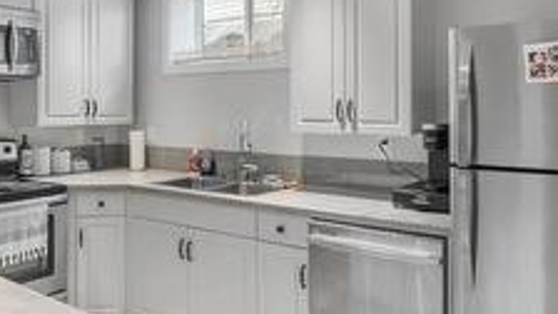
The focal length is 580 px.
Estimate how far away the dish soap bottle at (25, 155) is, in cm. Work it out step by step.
Edge pixels: (25, 133), (27, 176)
True size ≈ 29.8 cm
Size in pixels = √((27 - 25)² + (176 - 133)²) = 43 px
Depth = focal length · true size / size in pixels = 580 · 29.8 / 43 = 402.0 cm
